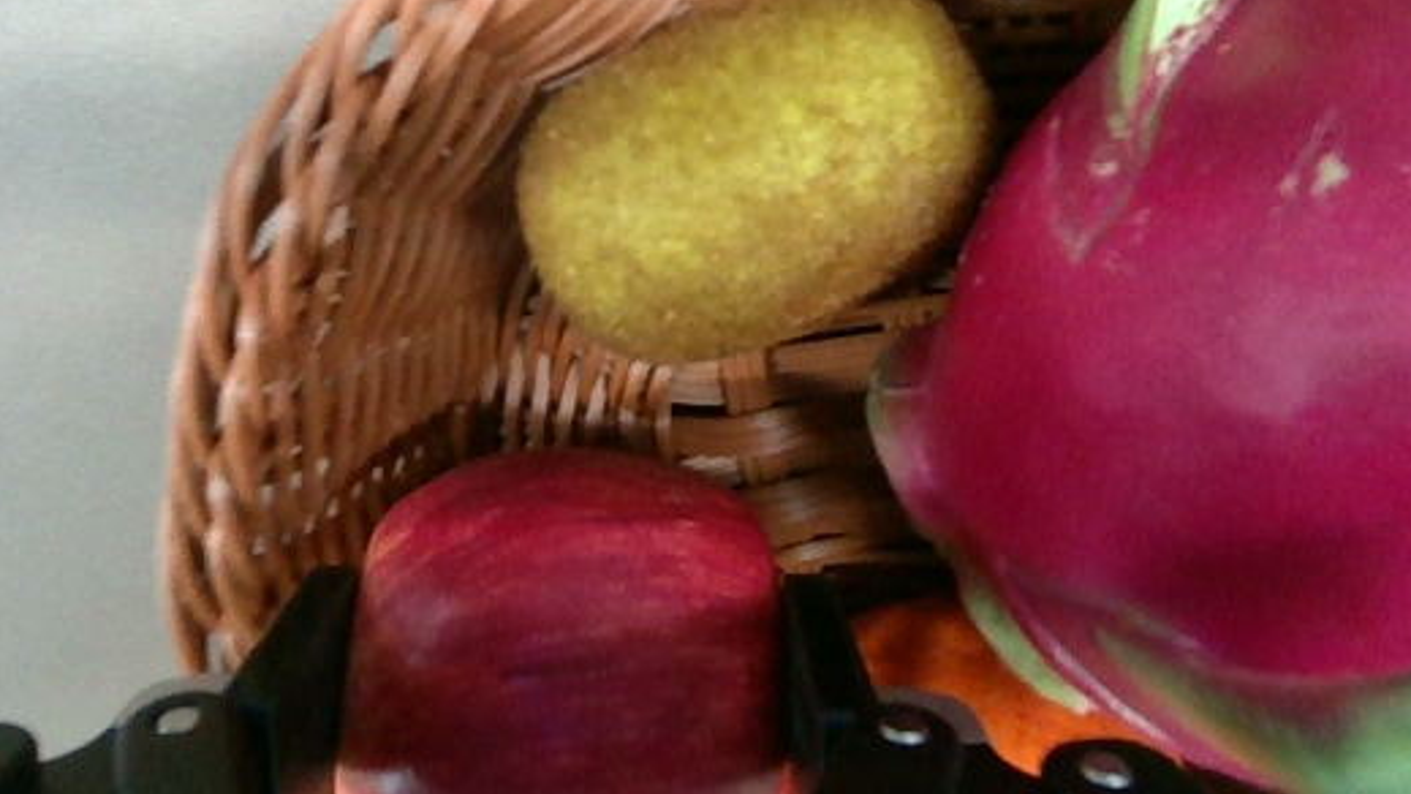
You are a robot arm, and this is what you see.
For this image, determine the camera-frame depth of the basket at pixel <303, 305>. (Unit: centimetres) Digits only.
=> 14.7
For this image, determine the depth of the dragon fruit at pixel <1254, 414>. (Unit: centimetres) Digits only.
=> 9.7
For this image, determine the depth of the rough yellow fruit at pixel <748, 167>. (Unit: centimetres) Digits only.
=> 13.5
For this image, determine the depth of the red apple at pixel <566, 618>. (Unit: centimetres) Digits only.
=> 13.5
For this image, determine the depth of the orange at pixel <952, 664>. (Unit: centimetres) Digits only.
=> 16.9
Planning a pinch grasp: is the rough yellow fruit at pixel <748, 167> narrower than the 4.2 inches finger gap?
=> yes
